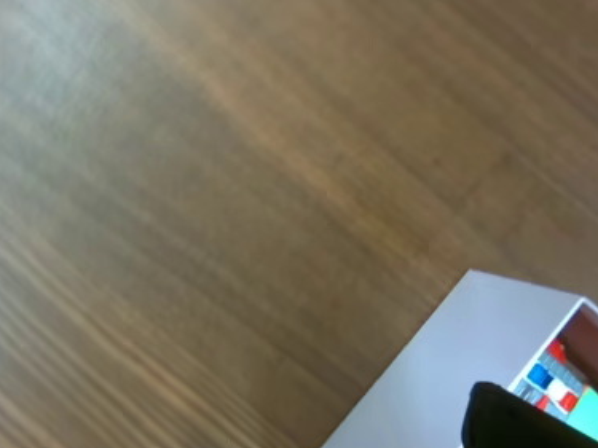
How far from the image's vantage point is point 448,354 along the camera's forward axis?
0.287 metres

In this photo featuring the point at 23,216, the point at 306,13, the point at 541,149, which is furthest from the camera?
the point at 541,149

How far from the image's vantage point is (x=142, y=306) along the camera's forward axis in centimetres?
29.0

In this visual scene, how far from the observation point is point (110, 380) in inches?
11.31

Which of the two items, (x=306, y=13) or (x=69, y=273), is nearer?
(x=69, y=273)

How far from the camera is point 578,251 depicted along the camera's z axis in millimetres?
351

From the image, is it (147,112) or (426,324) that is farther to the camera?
(426,324)

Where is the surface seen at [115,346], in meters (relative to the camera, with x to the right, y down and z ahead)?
(-0.106, 0.071, 0.287)

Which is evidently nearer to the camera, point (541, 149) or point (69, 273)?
point (69, 273)

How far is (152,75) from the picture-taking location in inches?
11.28

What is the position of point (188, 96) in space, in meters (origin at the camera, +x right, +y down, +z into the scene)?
(-0.063, -0.073, 0.292)

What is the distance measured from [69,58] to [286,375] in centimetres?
22.2

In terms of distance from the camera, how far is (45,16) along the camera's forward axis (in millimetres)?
272

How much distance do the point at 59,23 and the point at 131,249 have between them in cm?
13.4

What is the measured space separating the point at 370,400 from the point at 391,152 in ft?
0.484

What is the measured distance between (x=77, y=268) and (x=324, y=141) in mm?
161

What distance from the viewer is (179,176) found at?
0.958 feet

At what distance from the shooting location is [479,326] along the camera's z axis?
0.934 feet

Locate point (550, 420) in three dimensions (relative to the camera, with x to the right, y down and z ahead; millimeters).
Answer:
(37, 29, 82)

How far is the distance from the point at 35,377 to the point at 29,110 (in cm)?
15.1

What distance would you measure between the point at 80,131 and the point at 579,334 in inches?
11.44

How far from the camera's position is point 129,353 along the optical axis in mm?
289

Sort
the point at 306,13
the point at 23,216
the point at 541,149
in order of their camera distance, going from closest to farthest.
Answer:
the point at 23,216 < the point at 306,13 < the point at 541,149
